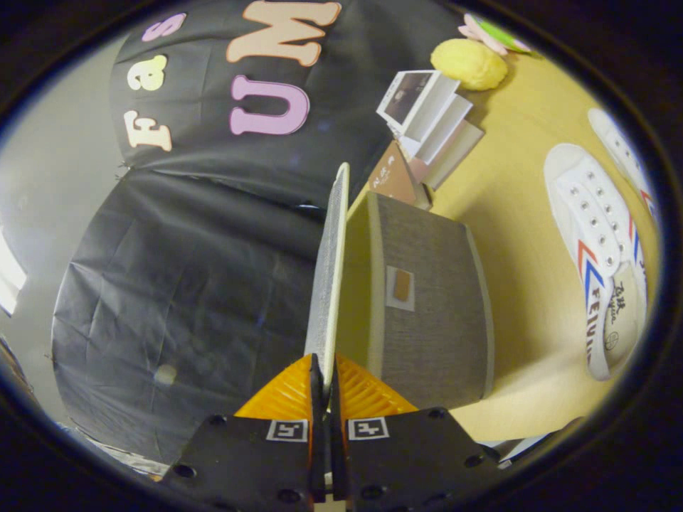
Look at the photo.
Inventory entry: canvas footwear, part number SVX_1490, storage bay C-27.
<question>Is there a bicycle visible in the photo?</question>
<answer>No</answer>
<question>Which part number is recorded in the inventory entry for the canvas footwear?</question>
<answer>SVX_1490</answer>
<question>What's the as-the-crow-flies distance from the grey box near column 432, row 299 to pixel column 462, row 396? Round it.</question>
<answer>13 centimeters</answer>
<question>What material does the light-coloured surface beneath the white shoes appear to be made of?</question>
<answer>Wood or wood-effect laminate</answer>
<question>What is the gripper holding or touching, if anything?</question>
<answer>The grey box's lid or flap</answer>
